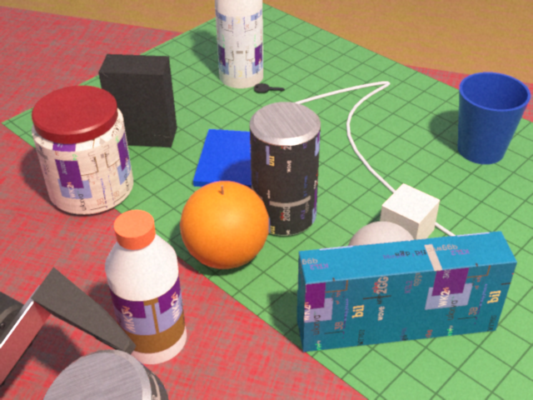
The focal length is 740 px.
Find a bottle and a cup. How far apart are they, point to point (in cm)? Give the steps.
Bottle: at (146, 288), depth ≈ 57.1 cm
Cup: at (485, 124), depth ≈ 78.2 cm
Gap in the image plane ≈ 35.6 cm
Depth gap = 78.2 − 57.1 = 21.1 cm
Straight-line distance = √(gap in the image plane² + depth gap²) = √(35.6² + 21.1²) = 41.4 cm
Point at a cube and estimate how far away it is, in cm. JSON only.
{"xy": [411, 211], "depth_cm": 71.2}
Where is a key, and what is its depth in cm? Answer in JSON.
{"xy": [266, 88], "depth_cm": 93.7}
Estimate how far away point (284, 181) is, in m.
0.693
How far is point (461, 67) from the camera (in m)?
2.185
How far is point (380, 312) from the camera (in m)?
0.617
